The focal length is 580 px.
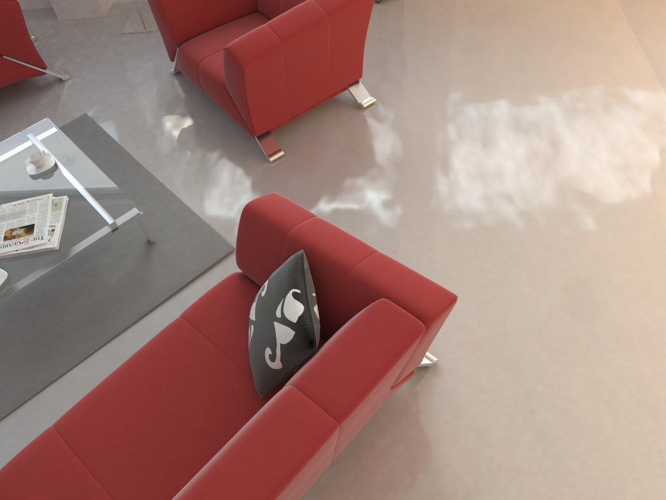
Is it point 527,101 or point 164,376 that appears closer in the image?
point 164,376

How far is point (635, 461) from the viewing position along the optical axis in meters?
2.19

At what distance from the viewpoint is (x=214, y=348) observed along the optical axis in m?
2.22

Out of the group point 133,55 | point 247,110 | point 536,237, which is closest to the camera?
point 536,237

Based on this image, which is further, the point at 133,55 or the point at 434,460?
the point at 133,55

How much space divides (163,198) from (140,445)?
1647mm

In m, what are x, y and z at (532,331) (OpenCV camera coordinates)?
(0.89, 0.36, 2.57)

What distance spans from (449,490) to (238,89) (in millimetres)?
2218

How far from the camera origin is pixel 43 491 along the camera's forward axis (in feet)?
6.34

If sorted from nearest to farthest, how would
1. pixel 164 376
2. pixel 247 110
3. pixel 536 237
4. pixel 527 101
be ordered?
pixel 164 376 → pixel 536 237 → pixel 247 110 → pixel 527 101

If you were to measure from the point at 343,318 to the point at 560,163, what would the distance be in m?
1.82

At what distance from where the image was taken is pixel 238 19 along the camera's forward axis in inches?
147

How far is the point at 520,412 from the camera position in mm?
2353

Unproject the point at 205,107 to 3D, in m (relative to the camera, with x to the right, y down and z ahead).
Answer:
(-0.84, -0.94, 3.80)

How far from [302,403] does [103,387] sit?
2.96 ft

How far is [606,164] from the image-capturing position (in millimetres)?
3160

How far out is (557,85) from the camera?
3.62 m

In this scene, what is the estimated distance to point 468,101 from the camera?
11.8 ft

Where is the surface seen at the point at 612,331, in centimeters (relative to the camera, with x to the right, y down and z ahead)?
(123, 36, 254)

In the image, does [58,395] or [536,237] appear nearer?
[58,395]

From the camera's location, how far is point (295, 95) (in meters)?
3.36

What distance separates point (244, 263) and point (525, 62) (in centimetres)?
252

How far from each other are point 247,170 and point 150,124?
33.3 inches
